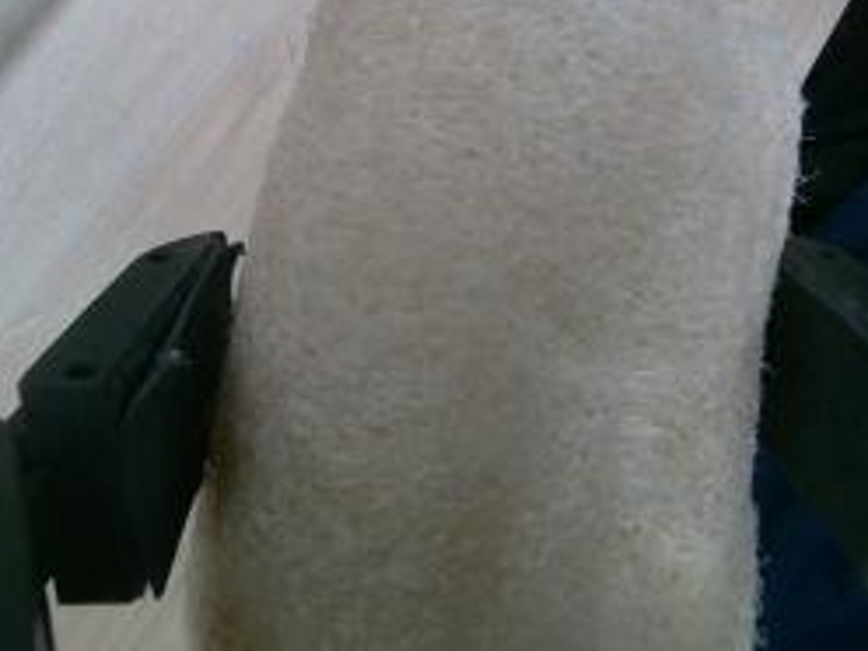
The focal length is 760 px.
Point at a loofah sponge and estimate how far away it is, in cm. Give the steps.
Pixel: (477, 488)
Edges: (243, 275), (763, 320)
Size in pixels = sqrt((763 - 243)**2 + (320 - 275)**2) = 522 px
True size ~ 5.5 cm
Distance from the camera = focal length * true size / size in pixels = 760 * 5.5 / 522 = 8.0 cm
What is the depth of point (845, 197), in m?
0.30
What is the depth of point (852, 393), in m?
0.07
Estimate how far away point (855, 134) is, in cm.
30.0
